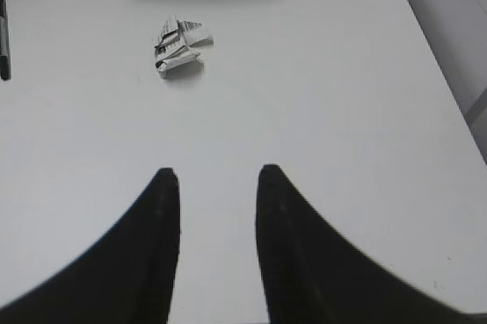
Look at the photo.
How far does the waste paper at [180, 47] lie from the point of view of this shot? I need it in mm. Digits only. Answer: 432
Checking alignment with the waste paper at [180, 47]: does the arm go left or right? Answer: left
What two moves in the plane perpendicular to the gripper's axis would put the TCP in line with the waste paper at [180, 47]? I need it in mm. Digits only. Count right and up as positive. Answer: (-35, -48)
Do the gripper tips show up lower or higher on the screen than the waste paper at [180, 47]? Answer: lower
